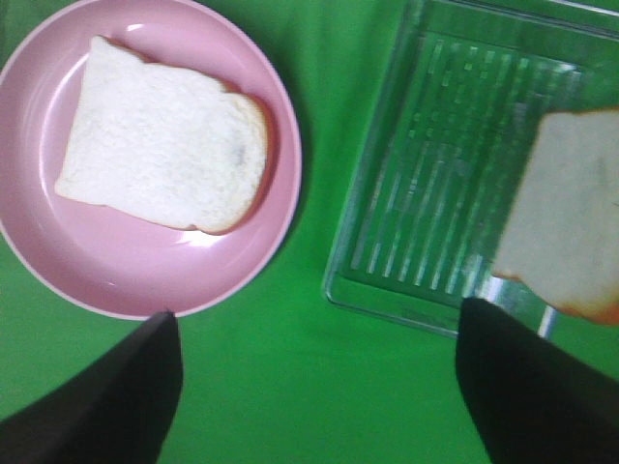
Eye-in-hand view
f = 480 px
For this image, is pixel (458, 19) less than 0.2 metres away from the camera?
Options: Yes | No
No
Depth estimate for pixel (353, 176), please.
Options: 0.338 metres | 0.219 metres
0.338 metres
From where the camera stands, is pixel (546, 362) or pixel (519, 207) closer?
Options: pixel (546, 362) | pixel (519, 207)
pixel (546, 362)
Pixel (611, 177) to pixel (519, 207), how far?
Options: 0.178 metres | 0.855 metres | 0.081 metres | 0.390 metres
0.081 metres
